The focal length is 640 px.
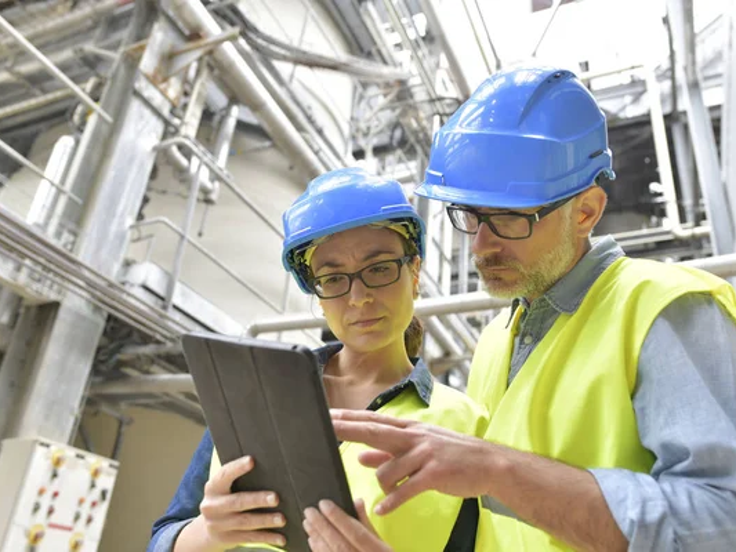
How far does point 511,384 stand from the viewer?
1044mm

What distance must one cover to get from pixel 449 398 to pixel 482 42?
451 centimetres

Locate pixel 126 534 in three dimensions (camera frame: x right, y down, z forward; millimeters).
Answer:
(-2081, 2232, 5554)

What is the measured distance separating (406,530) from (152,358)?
3.55 meters

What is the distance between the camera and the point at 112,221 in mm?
3520

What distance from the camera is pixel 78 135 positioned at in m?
4.21

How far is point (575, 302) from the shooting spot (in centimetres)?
103

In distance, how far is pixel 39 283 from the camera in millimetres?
3196

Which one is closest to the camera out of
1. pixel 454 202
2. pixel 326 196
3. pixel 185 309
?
pixel 454 202

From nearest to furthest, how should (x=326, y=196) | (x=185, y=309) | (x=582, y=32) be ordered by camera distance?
1. (x=326, y=196)
2. (x=185, y=309)
3. (x=582, y=32)

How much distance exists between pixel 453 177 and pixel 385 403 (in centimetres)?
47

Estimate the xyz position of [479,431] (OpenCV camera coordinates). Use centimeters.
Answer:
(21, 29, 119)

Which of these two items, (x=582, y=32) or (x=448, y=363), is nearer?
(x=448, y=363)

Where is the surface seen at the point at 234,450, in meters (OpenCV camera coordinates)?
(-0.19, 0.25, 0.91)

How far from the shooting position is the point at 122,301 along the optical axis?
10.7 ft

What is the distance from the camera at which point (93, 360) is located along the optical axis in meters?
3.69

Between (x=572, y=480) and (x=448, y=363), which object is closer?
(x=572, y=480)

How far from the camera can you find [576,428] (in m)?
0.88

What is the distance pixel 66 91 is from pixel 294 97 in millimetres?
1744

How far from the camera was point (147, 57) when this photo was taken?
3731mm

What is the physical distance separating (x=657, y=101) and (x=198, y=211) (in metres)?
4.10

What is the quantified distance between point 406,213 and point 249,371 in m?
0.61

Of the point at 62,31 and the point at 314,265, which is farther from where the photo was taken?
the point at 62,31
